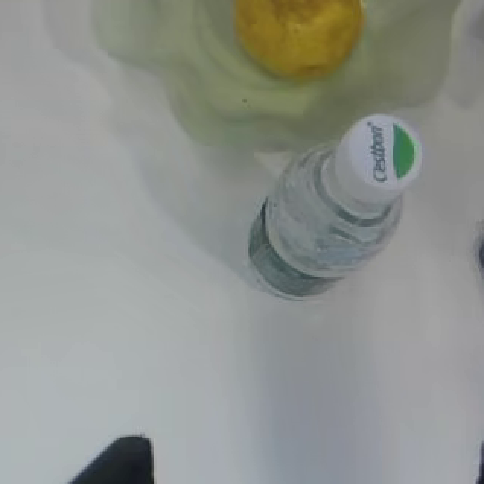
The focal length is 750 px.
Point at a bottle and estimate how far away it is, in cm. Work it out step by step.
Position in the image: (331, 213)
Edge pixels: (303, 154), (372, 256)
Size in pixels = √((372 - 303)² + (256 - 154)²) = 123 px
Physical size ≈ 5.6 cm
Distance from the camera = focal length × physical size / size in pixels = 750 × 5.6 / 123 = 34.1 cm
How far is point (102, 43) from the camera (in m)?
0.401
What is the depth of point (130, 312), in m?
0.427
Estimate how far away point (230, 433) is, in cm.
42.8
